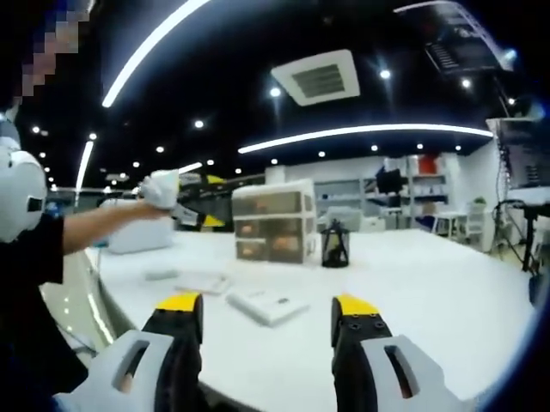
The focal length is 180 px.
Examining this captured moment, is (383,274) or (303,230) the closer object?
(383,274)

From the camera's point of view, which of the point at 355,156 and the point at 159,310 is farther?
the point at 355,156

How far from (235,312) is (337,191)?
537.3 cm

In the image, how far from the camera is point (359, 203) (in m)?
4.729

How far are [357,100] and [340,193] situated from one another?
3.055 metres

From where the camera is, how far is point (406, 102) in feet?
6.803

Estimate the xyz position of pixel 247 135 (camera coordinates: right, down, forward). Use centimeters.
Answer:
(-53.4, -176.8, 384.8)

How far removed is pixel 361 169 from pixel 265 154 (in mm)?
2917

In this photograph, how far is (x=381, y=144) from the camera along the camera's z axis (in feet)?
13.446

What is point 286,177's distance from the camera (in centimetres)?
595.6

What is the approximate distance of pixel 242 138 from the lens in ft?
13.125

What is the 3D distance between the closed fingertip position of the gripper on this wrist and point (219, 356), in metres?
0.120

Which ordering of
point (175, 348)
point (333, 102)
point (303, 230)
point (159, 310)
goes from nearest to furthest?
point (175, 348) → point (159, 310) → point (303, 230) → point (333, 102)

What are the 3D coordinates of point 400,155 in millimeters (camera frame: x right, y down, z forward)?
(3632, -1595, 3935)

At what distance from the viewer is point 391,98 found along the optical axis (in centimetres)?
211.3

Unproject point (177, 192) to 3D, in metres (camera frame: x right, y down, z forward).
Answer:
(-0.182, -0.040, 0.323)

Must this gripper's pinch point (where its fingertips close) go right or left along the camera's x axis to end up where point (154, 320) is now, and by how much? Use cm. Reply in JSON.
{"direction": "left", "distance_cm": 6.7}

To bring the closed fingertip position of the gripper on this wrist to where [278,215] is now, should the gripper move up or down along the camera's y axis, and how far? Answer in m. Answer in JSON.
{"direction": "up", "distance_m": 0.049}

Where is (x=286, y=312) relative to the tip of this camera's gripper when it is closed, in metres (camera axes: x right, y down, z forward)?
(0.011, 0.084, 0.100)

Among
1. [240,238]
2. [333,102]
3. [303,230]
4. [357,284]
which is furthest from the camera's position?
[333,102]

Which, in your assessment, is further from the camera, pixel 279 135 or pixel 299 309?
pixel 279 135

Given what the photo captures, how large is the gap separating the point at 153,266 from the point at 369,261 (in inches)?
26.18

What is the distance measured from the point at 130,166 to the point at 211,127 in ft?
11.562

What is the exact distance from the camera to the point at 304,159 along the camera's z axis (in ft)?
17.840

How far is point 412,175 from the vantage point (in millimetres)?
3717

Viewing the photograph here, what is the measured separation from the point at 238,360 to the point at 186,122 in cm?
383.0

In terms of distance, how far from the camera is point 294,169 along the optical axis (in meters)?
5.847
